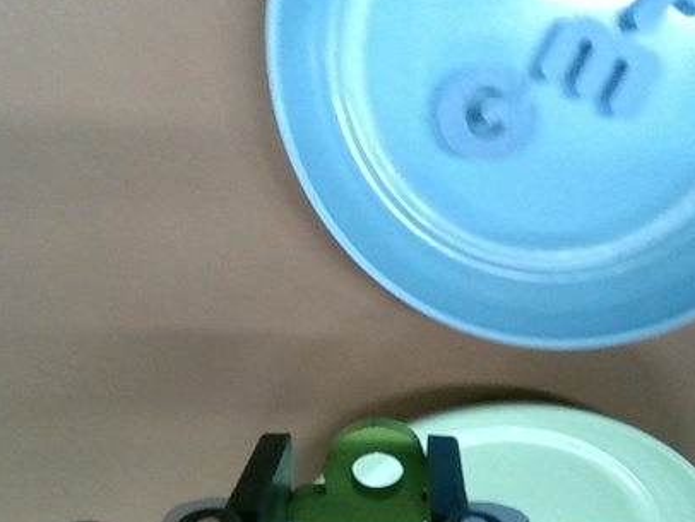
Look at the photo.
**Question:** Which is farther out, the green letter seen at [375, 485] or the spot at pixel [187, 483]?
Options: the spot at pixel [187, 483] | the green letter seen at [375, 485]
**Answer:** the spot at pixel [187, 483]

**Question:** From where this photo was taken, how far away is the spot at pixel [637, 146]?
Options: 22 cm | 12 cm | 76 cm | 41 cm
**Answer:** 22 cm

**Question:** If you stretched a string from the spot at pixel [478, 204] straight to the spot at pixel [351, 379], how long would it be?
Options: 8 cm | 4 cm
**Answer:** 8 cm

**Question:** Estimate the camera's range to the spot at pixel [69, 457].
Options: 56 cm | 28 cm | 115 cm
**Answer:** 28 cm

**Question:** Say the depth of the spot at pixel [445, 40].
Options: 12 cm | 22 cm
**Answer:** 22 cm

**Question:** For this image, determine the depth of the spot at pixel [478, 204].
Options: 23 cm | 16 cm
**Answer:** 23 cm

